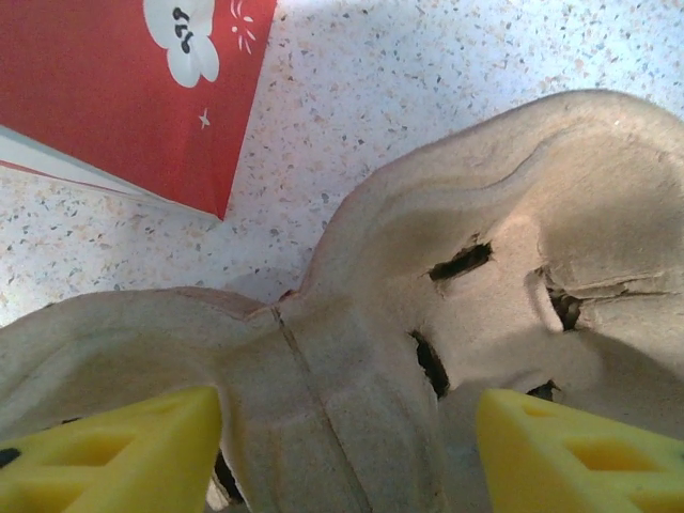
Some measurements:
(1) What's the depth to the point at (649, 305) in centimeters?
Solution: 10.7
(2) What's the depth to the point at (387, 193) in centimeters?
Solution: 8.5
(3) What's the depth to the point at (22, 301) in centimeters?
Solution: 18.0
(4) What's the depth to the point at (518, 175) in centimeters?
Solution: 9.2
(5) What's the depth to the point at (90, 254) in centimeters?
Solution: 18.1
(6) What's the depth to the point at (267, 495) in centimeters?
Solution: 8.0
(7) depth from camera for the point at (575, 140)
Use centimeters.
Solution: 9.2
(8) what is distance between the point at (267, 495) and the point at (575, 140)
Use centimeters.
Solution: 9.9
